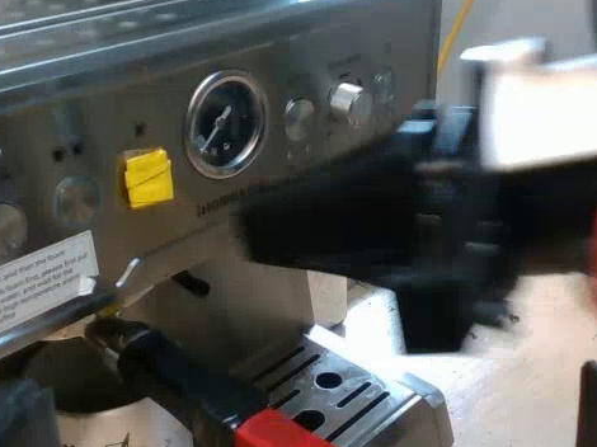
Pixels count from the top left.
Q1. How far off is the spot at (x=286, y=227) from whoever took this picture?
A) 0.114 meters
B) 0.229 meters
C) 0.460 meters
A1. B)

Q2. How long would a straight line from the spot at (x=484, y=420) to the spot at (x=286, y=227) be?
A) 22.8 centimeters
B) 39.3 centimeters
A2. B)

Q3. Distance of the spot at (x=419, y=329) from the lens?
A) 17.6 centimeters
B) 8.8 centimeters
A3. A)

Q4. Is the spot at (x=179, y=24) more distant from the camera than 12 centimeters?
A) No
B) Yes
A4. B)

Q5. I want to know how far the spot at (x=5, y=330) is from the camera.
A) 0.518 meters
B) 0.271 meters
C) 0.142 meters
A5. B)

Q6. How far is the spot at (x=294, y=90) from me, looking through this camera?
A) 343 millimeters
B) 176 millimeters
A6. A)

